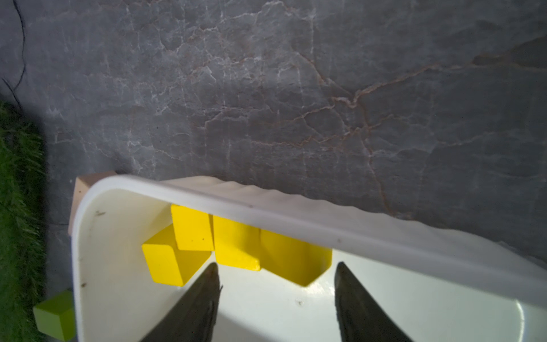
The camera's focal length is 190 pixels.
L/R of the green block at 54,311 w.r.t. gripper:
Left.
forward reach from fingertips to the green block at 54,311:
0.060 m.
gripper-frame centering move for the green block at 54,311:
0.247 m to the left, then 0.143 m down.
